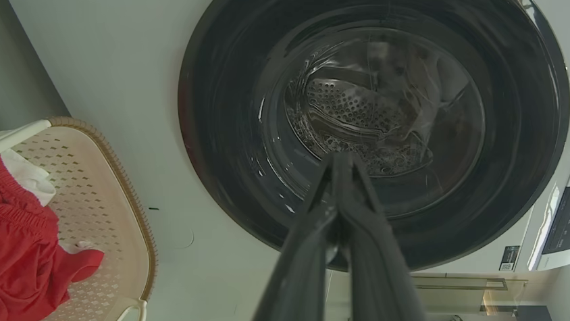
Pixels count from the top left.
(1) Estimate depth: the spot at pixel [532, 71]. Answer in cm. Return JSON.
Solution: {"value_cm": 30.5}
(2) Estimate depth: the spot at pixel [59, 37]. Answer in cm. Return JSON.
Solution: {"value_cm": 45.6}
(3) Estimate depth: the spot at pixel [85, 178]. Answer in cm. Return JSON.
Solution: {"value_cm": 48.1}
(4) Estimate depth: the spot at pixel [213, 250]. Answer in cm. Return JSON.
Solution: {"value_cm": 64.2}
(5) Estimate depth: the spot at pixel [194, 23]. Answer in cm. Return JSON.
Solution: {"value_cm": 40.0}
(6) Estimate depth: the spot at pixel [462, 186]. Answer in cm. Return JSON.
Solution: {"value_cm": 43.2}
